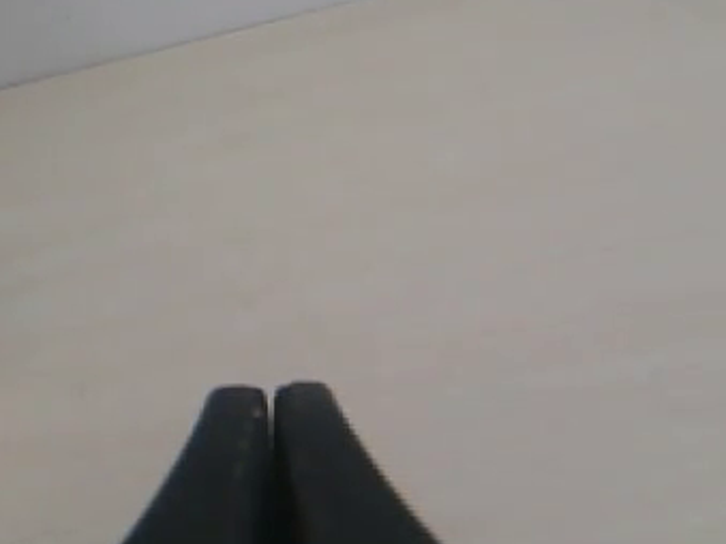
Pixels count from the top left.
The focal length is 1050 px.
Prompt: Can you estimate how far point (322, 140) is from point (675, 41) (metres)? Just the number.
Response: 0.185

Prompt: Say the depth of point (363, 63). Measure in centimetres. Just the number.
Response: 59.7

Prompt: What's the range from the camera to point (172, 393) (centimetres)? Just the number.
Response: 41.5

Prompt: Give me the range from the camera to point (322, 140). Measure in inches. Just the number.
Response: 21.3

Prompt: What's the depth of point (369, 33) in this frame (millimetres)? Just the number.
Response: 623

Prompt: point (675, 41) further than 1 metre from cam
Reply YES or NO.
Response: NO

